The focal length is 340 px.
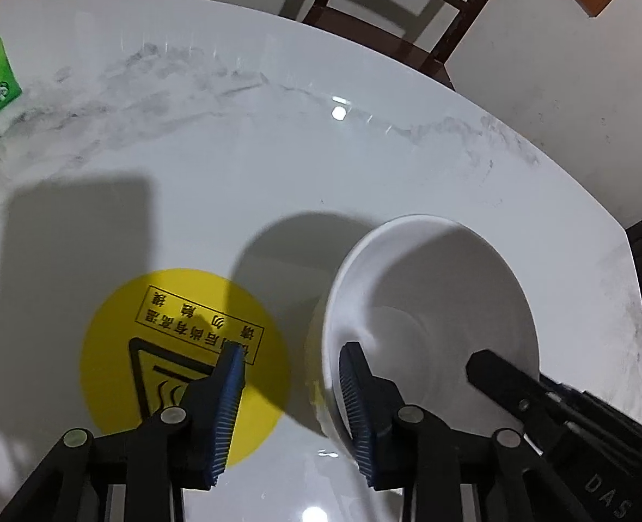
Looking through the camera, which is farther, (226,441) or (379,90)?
(379,90)

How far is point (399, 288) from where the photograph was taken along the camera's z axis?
168mm

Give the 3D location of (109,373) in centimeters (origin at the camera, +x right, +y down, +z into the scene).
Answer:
(-9.4, 5.1, 12.2)

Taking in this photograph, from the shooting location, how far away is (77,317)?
124 millimetres

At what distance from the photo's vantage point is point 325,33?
28.5 centimetres

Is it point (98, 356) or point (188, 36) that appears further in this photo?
point (188, 36)

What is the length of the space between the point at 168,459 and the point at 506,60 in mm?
1123

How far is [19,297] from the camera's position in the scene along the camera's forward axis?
0.374 feet

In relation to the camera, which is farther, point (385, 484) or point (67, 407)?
point (67, 407)

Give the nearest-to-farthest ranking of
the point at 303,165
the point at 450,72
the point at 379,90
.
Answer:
the point at 303,165
the point at 379,90
the point at 450,72

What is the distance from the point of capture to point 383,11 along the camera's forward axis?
27.43 inches

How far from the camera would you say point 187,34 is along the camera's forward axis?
22.0 cm

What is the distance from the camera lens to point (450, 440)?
0.219 ft

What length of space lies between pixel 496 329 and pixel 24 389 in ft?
0.767

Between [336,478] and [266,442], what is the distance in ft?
0.136

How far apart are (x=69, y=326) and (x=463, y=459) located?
162 mm

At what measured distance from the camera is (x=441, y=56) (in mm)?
681

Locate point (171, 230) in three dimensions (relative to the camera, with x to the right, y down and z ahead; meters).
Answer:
(-0.076, -0.016, 0.158)

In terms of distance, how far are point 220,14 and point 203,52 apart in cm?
7.4

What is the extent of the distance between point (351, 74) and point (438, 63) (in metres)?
0.587

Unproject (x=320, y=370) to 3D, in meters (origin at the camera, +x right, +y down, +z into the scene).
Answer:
(0.000, 0.034, 0.100)

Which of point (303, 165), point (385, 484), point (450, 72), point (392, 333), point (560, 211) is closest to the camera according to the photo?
point (385, 484)

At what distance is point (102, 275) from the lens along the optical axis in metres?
0.136
